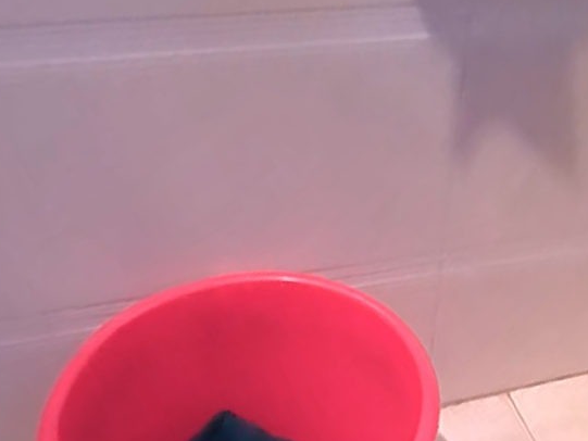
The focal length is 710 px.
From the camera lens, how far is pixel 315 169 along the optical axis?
2.742ft

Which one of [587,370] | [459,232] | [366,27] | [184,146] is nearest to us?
[366,27]

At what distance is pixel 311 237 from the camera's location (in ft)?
2.841

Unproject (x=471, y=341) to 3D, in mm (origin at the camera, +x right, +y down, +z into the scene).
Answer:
(248, 170, 967)

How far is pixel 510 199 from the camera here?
847 mm

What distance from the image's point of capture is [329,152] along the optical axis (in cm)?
82.3

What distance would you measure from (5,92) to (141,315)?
0.809ft

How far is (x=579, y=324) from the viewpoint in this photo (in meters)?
1.014

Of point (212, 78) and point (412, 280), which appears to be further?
point (412, 280)

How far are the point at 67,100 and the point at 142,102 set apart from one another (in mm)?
69

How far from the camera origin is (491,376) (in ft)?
3.389

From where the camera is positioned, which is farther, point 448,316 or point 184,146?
point 448,316

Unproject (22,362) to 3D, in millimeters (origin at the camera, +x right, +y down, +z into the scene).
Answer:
(-303, 162, 840)

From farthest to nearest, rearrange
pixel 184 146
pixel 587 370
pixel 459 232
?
pixel 587 370 > pixel 459 232 > pixel 184 146

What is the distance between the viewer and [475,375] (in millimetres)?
1016

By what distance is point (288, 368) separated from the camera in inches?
32.38

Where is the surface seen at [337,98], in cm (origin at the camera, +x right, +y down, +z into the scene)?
(4.8, -12.9, 76.8)

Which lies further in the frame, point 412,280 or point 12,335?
point 412,280

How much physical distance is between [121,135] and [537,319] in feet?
2.018

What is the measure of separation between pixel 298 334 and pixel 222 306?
9.1cm

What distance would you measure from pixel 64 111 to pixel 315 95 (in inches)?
9.51

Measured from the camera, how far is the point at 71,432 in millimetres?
713

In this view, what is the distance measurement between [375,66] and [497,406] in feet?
1.900
